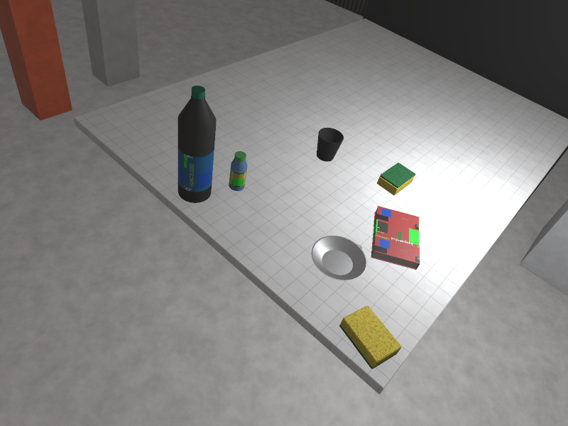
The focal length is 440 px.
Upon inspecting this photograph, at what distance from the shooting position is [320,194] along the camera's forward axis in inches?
49.91

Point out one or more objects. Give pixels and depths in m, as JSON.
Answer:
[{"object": "bottle", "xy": [238, 172], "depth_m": 1.171}, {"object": "sponge", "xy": [370, 336], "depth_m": 0.932}, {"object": "plate", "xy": [339, 258], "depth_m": 1.108}]

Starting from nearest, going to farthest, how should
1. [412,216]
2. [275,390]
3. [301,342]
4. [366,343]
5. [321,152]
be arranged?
[366,343] < [412,216] < [321,152] < [275,390] < [301,342]

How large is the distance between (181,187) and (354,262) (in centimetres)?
48.2

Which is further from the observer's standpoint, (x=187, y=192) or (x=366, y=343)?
(x=187, y=192)

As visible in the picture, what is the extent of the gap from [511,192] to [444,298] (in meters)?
0.567

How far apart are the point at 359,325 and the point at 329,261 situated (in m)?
0.197

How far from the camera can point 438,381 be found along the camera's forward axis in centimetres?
158.6

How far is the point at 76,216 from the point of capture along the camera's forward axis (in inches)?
71.99

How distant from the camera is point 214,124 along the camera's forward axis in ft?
3.357

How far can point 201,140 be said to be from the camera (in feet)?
3.354

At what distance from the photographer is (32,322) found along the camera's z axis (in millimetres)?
1483

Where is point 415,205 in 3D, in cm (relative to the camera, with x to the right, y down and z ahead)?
(39.0, -2.2, 130.7)

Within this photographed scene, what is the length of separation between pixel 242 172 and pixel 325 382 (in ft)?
2.653

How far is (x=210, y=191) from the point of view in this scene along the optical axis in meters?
1.177

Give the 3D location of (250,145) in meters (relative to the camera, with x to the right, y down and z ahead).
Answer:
(-0.103, -0.209, 1.372)

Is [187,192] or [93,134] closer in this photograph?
[187,192]

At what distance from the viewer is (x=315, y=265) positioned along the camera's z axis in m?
1.054
